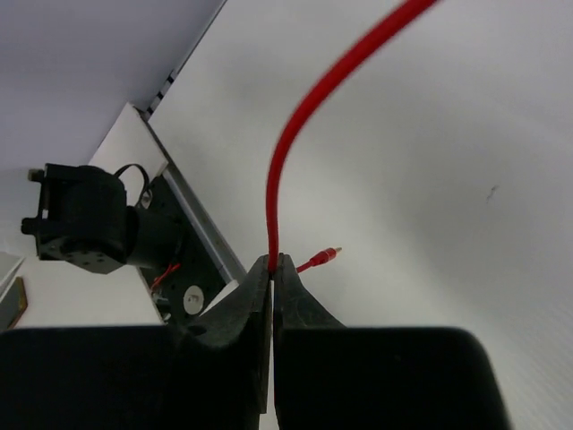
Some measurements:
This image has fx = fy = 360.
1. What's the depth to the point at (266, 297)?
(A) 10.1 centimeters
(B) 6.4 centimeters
(A)
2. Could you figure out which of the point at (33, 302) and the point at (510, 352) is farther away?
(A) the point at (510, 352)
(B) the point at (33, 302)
(B)
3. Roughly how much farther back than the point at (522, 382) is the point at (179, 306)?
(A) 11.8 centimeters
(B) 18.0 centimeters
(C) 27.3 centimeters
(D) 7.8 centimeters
(B)
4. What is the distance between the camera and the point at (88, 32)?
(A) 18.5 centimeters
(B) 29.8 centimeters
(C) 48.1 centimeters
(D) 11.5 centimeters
(C)
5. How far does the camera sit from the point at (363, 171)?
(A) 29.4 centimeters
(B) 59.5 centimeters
(A)
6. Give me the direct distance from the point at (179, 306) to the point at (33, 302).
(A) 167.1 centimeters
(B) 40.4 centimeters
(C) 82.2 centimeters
(B)
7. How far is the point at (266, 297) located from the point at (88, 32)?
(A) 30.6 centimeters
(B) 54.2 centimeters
(B)
